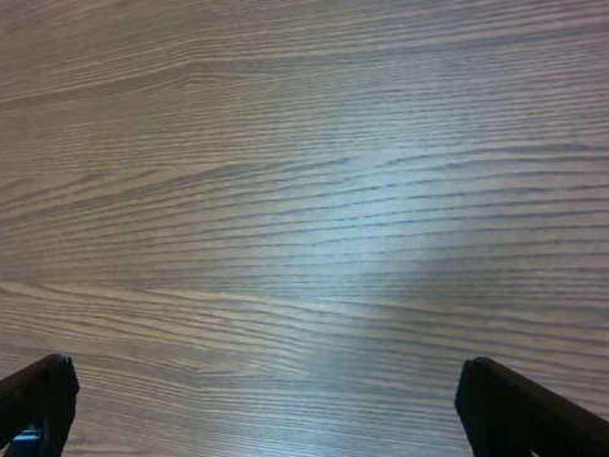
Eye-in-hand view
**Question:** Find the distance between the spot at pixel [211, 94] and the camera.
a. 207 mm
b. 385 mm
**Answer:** b

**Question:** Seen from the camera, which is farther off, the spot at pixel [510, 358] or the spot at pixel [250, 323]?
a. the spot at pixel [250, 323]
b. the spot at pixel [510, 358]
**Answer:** a

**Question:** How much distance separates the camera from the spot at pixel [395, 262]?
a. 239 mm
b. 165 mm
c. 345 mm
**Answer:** c

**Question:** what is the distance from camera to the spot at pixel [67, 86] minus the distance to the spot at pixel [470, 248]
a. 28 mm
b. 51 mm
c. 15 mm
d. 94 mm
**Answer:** d

